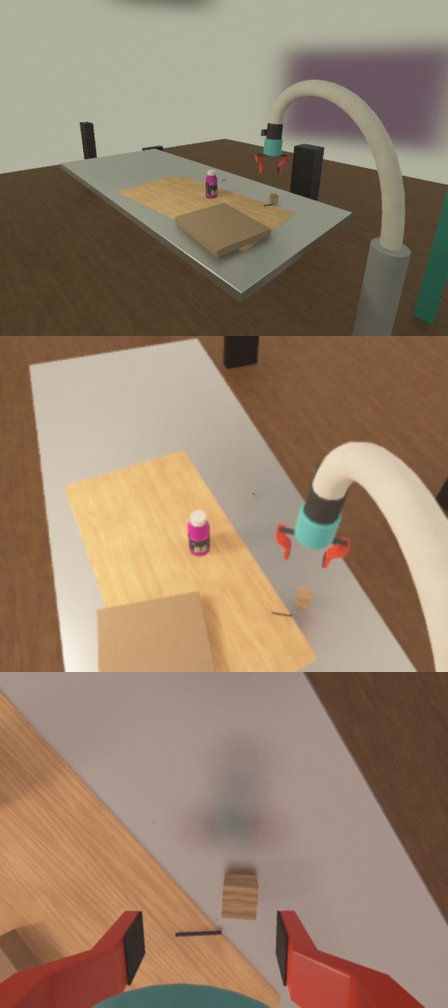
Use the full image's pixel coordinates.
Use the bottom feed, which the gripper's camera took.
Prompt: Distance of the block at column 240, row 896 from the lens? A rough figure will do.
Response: Approximately 0.22 m

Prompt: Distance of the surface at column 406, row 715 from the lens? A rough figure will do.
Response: Approximately 1.06 m

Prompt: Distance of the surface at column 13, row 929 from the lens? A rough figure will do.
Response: Approximately 0.26 m

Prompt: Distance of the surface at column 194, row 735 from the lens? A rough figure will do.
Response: Approximately 0.22 m

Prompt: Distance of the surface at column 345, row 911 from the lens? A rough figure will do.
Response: Approximately 0.24 m

